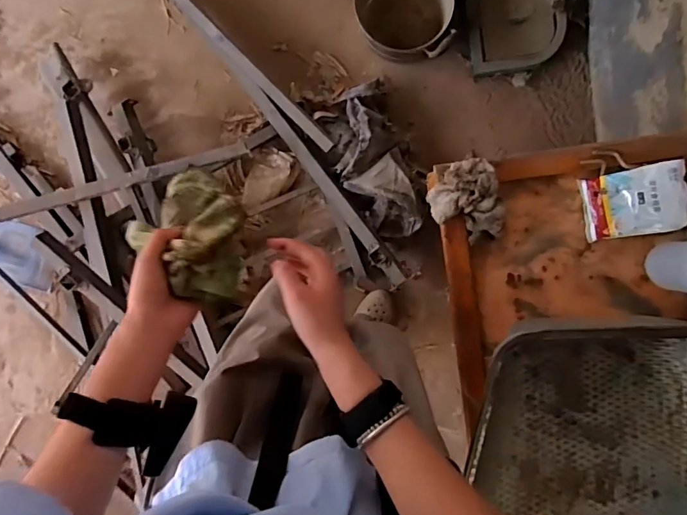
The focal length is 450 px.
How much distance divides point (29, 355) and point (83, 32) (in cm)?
97.5

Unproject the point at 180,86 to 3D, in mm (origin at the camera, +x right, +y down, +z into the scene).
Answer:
(-469, -501, 1328)

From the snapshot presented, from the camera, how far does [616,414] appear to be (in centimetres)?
84.1

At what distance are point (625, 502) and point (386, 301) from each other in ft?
2.27

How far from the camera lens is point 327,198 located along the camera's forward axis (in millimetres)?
1271

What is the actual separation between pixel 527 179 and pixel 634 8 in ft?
1.90

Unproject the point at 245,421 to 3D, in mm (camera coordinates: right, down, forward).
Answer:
(-115, 196, 556)

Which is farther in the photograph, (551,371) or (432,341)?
(432,341)

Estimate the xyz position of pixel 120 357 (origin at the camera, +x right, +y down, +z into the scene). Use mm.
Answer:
(-193, 87, 407)

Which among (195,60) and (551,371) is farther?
(195,60)

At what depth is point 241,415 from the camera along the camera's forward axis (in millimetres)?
561

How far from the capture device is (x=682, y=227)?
2.399 ft

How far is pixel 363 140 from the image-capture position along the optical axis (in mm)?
1199

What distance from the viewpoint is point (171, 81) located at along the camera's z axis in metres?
1.32

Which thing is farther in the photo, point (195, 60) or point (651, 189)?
point (195, 60)

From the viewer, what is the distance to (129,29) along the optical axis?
1348 millimetres

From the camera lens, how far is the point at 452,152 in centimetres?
129.0

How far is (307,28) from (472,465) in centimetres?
117.6

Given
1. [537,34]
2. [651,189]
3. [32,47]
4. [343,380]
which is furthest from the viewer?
[32,47]

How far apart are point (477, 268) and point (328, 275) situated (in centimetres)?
49.6

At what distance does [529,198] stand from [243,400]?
24.07 inches

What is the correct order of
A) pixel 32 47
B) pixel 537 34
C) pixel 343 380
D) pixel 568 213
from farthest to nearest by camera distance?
pixel 32 47, pixel 537 34, pixel 568 213, pixel 343 380

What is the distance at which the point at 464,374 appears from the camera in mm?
864
